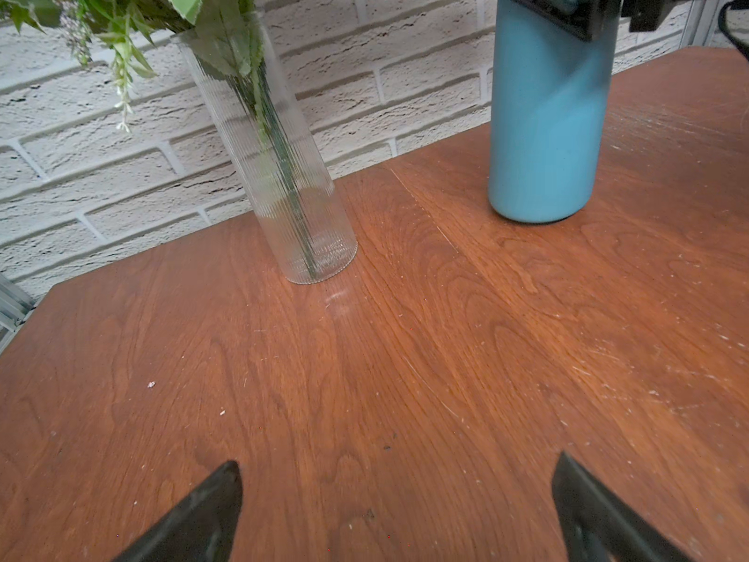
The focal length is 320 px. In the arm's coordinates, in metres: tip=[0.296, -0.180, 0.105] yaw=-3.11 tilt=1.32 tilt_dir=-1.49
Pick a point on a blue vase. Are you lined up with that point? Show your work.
Blue vase: pixel (546, 131)
Spot straight below the gripper: (439, 549)
Gap right in the picture ~ 0.123 m
Gap up in the picture ~ 0.235 m
Picture right, in the arm's axes = (cos(yaw), sin(yaw)) = (cos(-3.11), sin(-3.11)) = (-1.000, -0.032)
Picture up, in the arm's axes = (-sin(yaw), cos(yaw)) = (0.032, -1.000)
Move = gap right * picture right + gap up * picture up = 0.123 * (-1.000, -0.032) + 0.235 * (0.032, -1.000) = (-0.115, -0.239) m
Goal = tip + move = (0.296, -0.180) + (-0.115, -0.239) = (0.181, -0.419) m
Distance to move = sqrt((-0.115)**2 + (-0.239)**2) = 0.265 m
Lined up (within 0.02 m)? 0.265 >= 0.02, so no
